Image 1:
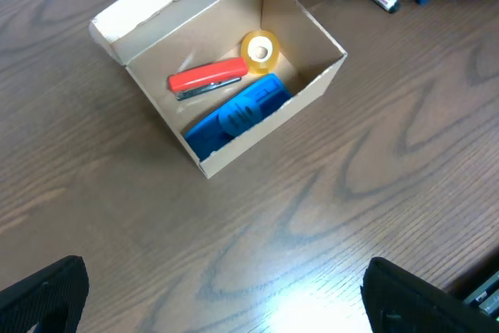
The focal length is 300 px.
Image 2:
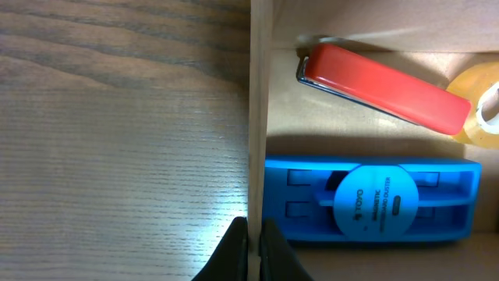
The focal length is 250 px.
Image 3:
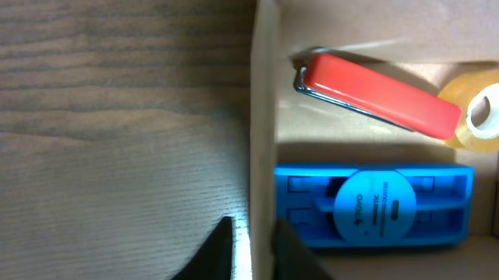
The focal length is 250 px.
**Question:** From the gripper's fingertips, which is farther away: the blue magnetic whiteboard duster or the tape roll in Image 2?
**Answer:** The tape roll.

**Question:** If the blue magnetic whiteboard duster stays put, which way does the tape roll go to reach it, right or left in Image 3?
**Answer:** Left.

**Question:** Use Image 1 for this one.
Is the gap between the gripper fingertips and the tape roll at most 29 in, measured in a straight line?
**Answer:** Yes.

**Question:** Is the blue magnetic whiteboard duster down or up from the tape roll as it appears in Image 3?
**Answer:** Down.

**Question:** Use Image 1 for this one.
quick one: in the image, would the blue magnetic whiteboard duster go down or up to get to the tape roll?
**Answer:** Up.

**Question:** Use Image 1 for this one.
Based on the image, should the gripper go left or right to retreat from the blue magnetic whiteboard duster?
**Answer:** Left.

